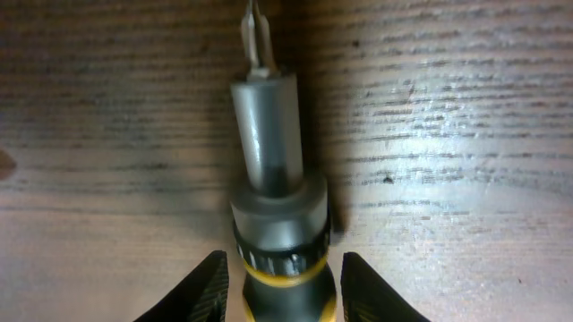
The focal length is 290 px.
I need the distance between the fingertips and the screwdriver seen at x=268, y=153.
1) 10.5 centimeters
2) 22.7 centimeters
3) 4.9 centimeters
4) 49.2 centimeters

3)

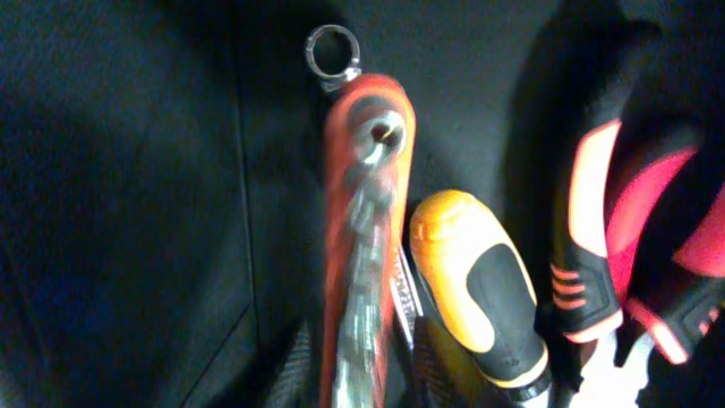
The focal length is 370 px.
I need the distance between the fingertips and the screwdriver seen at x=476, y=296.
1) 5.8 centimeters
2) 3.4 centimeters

2)

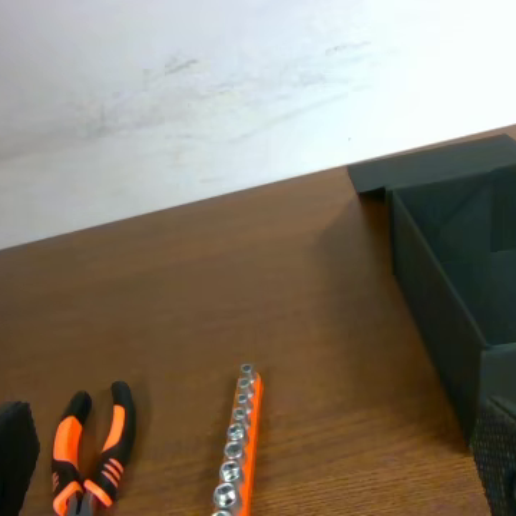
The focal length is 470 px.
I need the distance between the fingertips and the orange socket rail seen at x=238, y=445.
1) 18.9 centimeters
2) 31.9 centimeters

1)

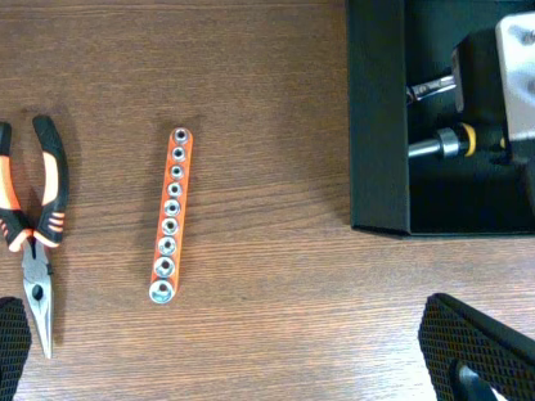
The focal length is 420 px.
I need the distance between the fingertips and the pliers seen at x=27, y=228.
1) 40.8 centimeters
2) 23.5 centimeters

2)

